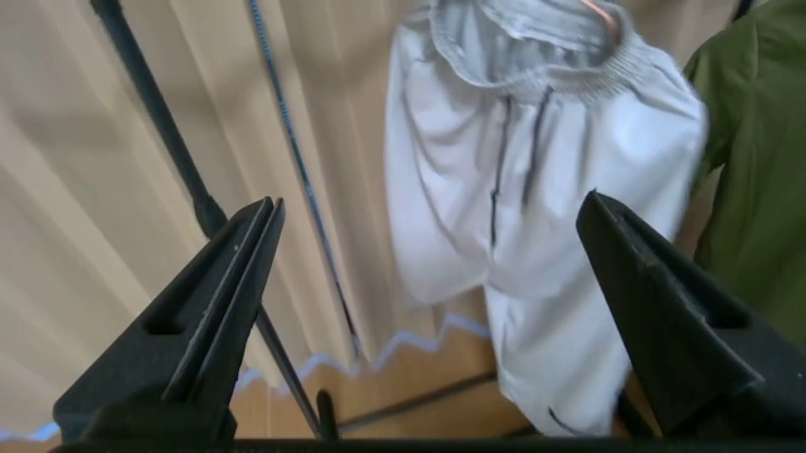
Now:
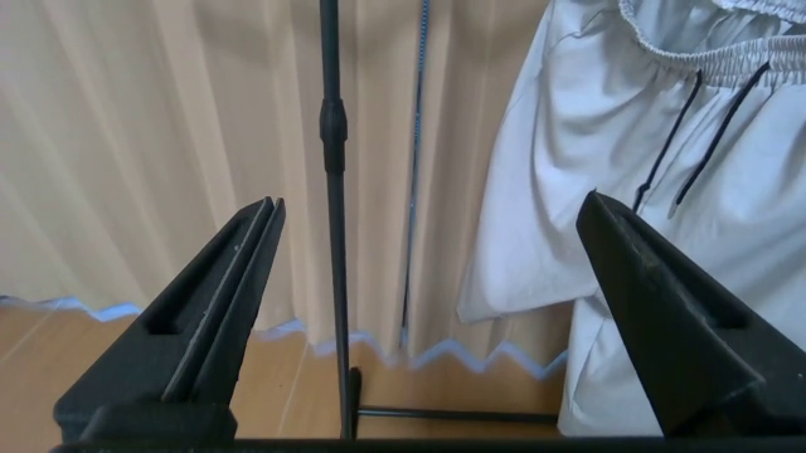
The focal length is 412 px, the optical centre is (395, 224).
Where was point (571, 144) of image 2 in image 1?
[442, 153]
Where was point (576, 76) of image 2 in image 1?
[424, 102]
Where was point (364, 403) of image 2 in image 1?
[340, 420]
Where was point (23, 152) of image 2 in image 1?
out of view
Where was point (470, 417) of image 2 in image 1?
[438, 397]
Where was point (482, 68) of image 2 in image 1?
[343, 96]
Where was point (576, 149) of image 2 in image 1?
[447, 157]
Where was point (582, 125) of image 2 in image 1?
[445, 138]
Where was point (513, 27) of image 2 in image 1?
[358, 53]
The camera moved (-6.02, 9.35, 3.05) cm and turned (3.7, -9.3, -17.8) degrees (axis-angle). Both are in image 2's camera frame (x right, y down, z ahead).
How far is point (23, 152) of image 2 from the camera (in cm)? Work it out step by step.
In image 1: out of view, so can't triangulate
Depth ~ 92.3 cm
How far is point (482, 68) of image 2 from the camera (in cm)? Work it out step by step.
In image 1: (343, 96)
Lens distortion: small
Corrected for the turn = (343, 96) rotated by (-3.7, 9.3, 17.8) degrees = (446, 125)
Parallax in y = 125 - 68 = 57 px
Pixels from centre = 125 - 224 = -99 px
Depth = (focal length * move down - pixels from centre * move ahead) / parallax = (412 * 9.35 - (-99) * 3.05) / 57 = (3852.2 - (-301.95)) / 57 = 4154.15 / 57 = 72.9 cm
